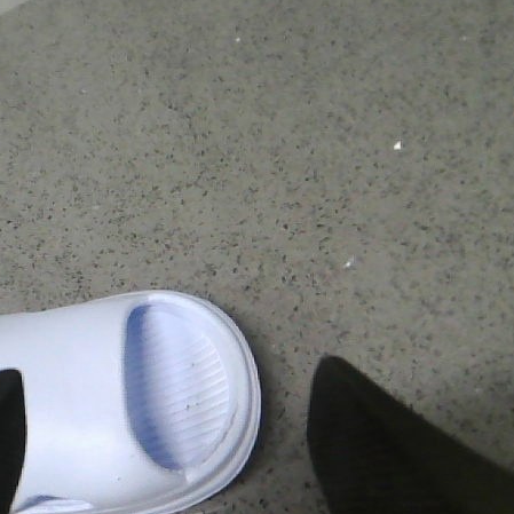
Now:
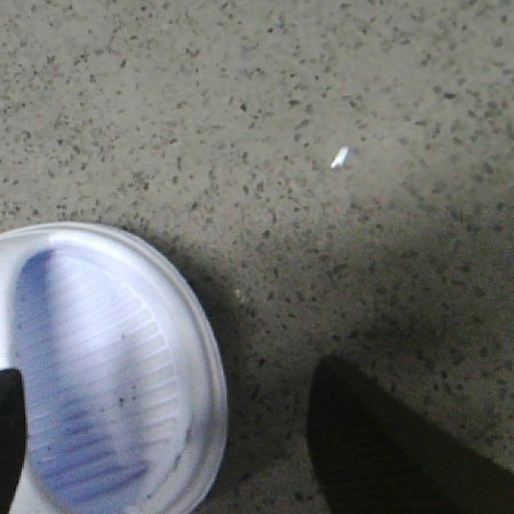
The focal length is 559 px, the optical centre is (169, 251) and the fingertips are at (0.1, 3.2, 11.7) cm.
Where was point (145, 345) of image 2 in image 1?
[207, 369]
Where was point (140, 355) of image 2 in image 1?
[203, 376]
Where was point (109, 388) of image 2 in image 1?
[180, 399]
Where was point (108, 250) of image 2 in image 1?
[189, 305]
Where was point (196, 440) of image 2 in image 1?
[238, 425]
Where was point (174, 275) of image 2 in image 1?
[232, 325]
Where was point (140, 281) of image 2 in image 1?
[208, 326]
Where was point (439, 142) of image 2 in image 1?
[415, 256]
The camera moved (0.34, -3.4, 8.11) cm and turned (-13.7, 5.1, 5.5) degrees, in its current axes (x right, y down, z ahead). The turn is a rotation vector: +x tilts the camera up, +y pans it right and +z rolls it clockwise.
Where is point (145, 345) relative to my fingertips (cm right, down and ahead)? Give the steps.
Same point in image 1: (207, 369)
Lens distortion: small
Without the rotation = (207, 369) rotated by (13.7, -5.1, -5.5) degrees = (161, 232)
Shift in y = 232 - 345 = -113 px
Pixels from centre = 232 - 251 = -19 px
Depth = (focal length * move down - pixels from centre * move ahead) / shift = (559 * (-3.4) - (-19) * 8.11) / (-113) = (-1900.6 - (-154.09)) / (-113) = -1746.51 / (-113) = 15.5 cm
Right of the camera = (x - centre x) * depth / focal length = (145 - 169) * 15.5 / 559 = -0.7 cm
Down from the camera = (y - centre y) * depth / focal length = (345 - 251) * 15.5 / 559 = 2.6 cm
From the fingertips = (right, down, depth) - fingertips = (-0.7, 2.6, 15.5) - (0.1, 3.2, 11.7) = (-0.8, -0.6, 3.8) cm
Would the fingertips close on that exact spot? no
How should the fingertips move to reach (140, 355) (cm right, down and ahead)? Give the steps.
Same point in image 1: (203, 376)
Lens distortion: small
Without the rotation = (203, 376) rotated by (13.7, -5.1, -5.5) degrees = (158, 239)
Shift in y = 239 - 355 = -116 px
Pixels from centre = 239 - 251 = -12 px
Depth = (focal length * move down - pixels from centre * move ahead) / shift = (559 * (-3.4) - (-12) * 8.11) / (-116) = (-1900.6 - (-97.32)) / (-116) = -1803.28 / (-116) = 15.5 cm
Right of the camera = (x - centre x) * depth / focal length = (140 - 169) * 15.5 / 559 = -0.8 cm
Down from the camera = (y - centre y) * depth / focal length = (355 - 251) * 15.5 / 559 = 2.9 cm
From the fingertips = (right, down, depth) - fingertips = (-0.8, 2.9, 15.5) - (0.1, 3.2, 11.7) = (-0.9, -0.3, 3.8) cm
Would the fingertips close on that exact spot? no
